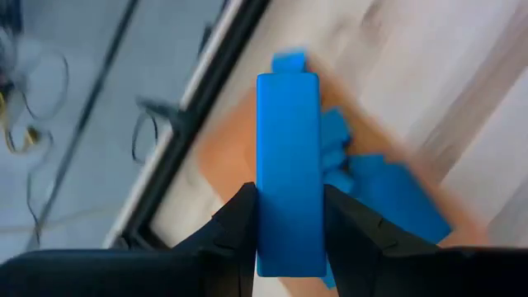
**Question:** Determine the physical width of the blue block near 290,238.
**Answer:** approx. 0.023 meters

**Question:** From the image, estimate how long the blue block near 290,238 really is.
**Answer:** approx. 0.072 meters

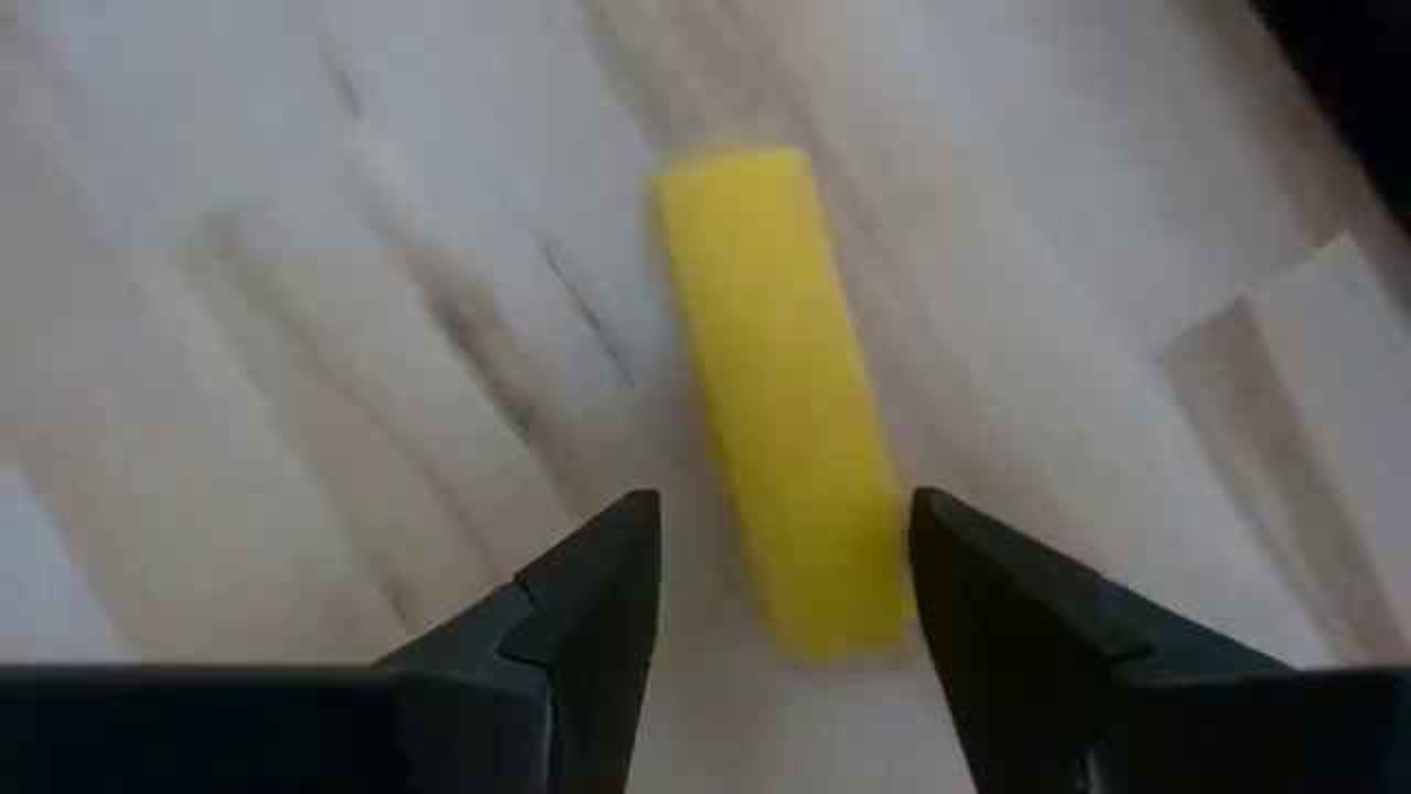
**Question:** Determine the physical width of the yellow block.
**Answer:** approx. 0.025 meters

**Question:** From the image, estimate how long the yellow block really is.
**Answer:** approx. 0.079 meters

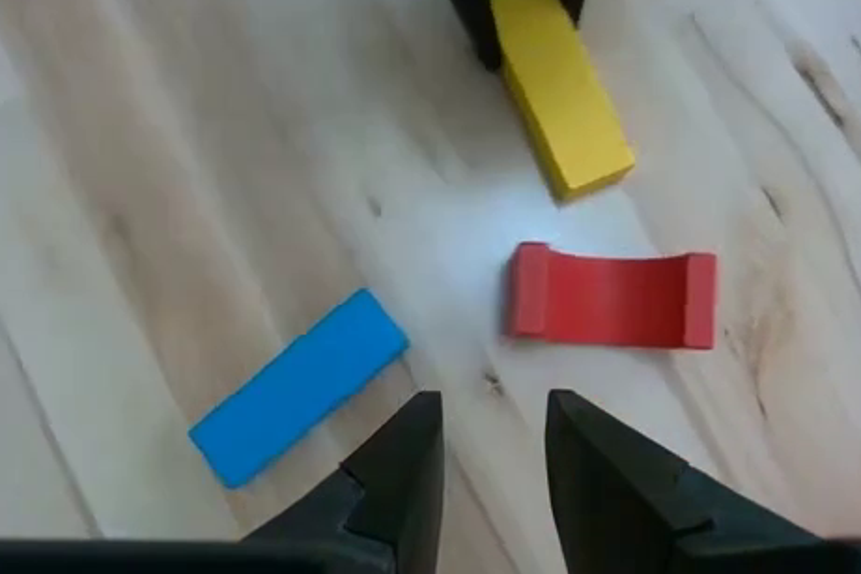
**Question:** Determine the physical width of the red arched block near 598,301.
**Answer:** approx. 0.028 meters

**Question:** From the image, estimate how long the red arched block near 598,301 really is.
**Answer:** approx. 0.062 meters

